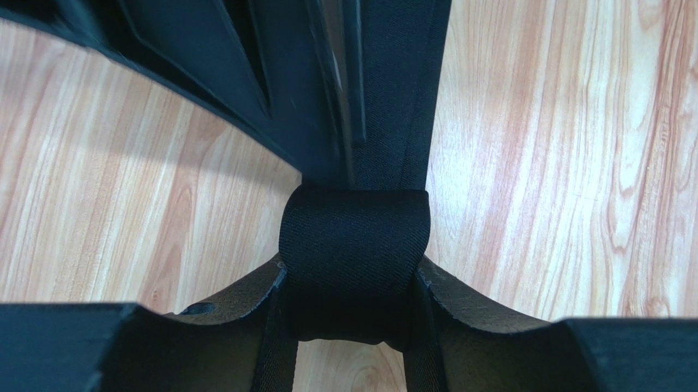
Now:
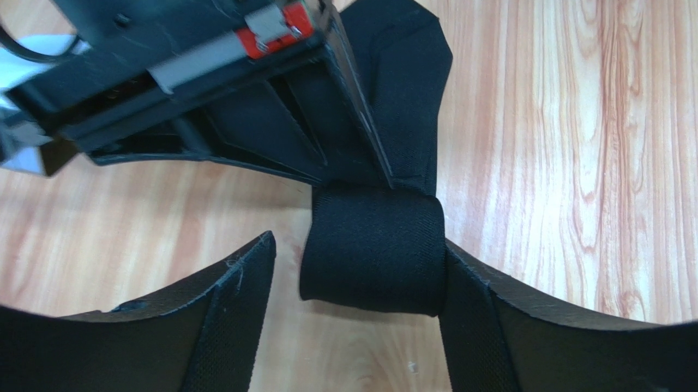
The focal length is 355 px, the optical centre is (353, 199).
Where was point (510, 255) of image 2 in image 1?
[533, 250]
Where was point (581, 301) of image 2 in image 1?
[604, 304]
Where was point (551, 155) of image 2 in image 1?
[590, 142]
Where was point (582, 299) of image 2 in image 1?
[605, 302]
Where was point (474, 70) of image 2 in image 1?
[515, 35]
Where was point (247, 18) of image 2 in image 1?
moved
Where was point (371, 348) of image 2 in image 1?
hidden
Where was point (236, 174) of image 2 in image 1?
[235, 137]
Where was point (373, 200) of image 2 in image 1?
moved
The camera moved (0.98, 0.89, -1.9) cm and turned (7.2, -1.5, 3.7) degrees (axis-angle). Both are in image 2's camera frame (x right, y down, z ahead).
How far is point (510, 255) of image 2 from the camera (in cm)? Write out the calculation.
In image 1: (533, 250)
Lens distortion: small
Corrected for the turn = (533, 250) rotated by (-7.2, 1.5, -3.7) degrees = (554, 285)
Parallax in x = 554 - 510 = 44 px
Pixels from centre = 554 - 353 = 201 px
Depth = (focal length * move right - pixels from centre * move ahead) / parallax = (355 * 0.98 - 201 * (-1.9)) / 44 = (347.9 - (-381.9)) / 44 = 729.8 / 44 = 16.6 cm
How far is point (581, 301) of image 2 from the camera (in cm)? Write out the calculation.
In image 1: (604, 304)
Lens distortion: small
Corrected for the turn = (604, 304) rotated by (-7.2, 1.5, -3.7) degrees = (638, 339)
Parallax in x = 638 - 581 = 57 px
Pixels from centre = 638 - 353 = 285 px
Depth = (focal length * move right - pixels from centre * move ahead) / parallax = (355 * 0.98 - 285 * (-1.9)) / 57 = (347.9 - (-541.5)) / 57 = 889.4 / 57 = 15.6 cm
